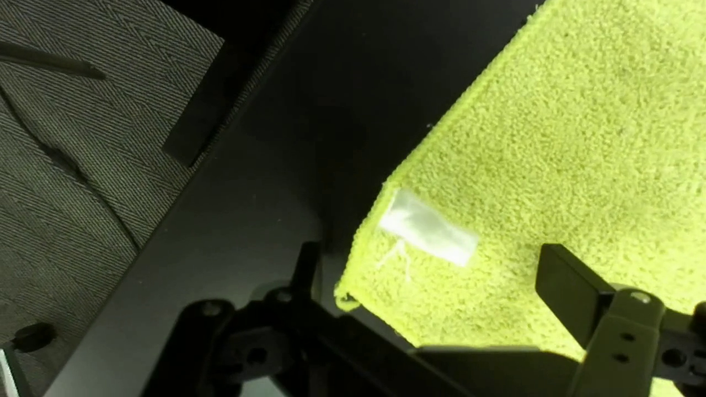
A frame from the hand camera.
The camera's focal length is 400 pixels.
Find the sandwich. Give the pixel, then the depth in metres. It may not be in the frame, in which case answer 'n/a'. n/a
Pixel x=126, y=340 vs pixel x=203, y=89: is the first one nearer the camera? yes
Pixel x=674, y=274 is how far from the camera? 0.159 meters
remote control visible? no
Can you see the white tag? yes
